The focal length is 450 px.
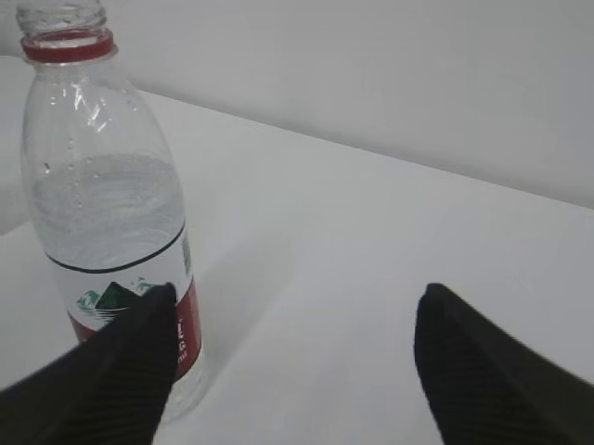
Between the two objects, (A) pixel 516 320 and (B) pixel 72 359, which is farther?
(A) pixel 516 320

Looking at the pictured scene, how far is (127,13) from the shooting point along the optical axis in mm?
653

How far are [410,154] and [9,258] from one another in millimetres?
423

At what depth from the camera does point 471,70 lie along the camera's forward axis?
46.7cm

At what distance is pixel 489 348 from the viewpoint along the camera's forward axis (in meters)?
0.08

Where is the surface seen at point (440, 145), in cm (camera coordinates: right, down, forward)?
(16.2, -6.9, 52.3)

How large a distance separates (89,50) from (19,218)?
0.33 m

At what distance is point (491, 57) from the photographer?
1.479ft

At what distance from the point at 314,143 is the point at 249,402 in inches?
13.89

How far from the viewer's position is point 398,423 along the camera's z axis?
266 mm

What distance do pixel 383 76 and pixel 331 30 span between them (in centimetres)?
7.9

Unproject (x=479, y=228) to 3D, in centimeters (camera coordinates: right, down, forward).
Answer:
(16.6, 2.1, 42.2)

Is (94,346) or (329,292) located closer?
(94,346)

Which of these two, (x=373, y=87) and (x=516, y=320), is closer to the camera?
(x=516, y=320)

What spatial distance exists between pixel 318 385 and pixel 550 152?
34.9 cm

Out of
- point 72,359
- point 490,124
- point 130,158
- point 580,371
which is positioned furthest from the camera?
point 490,124

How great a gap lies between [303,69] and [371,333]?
355 millimetres

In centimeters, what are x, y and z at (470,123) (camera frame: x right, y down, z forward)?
(18.4, -8.9, 49.4)

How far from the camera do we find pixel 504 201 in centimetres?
45.9

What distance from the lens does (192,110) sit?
64.5 centimetres

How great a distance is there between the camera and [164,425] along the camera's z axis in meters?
0.26

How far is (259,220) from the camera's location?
1.414 ft

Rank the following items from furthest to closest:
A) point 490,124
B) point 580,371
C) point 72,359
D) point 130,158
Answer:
point 490,124 → point 580,371 → point 130,158 → point 72,359
